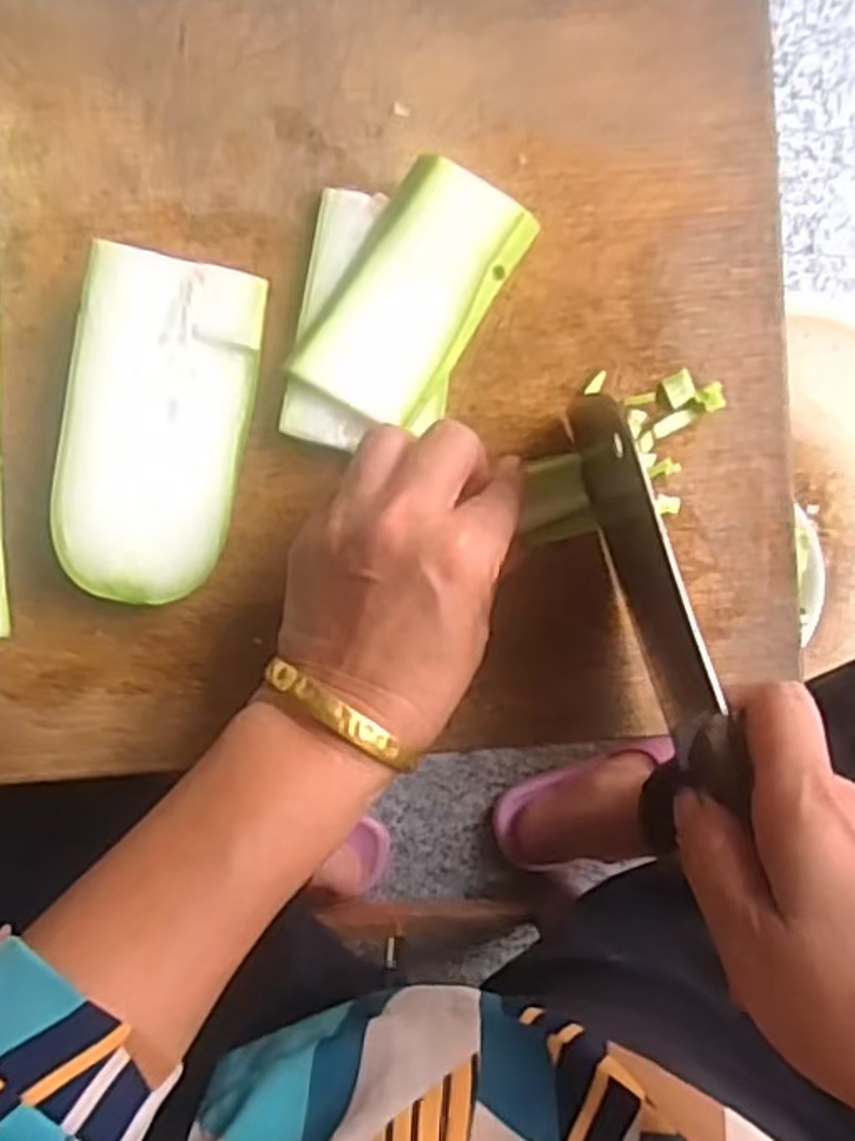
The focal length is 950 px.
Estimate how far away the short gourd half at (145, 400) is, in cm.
34.7
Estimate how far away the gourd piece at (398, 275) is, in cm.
35.2
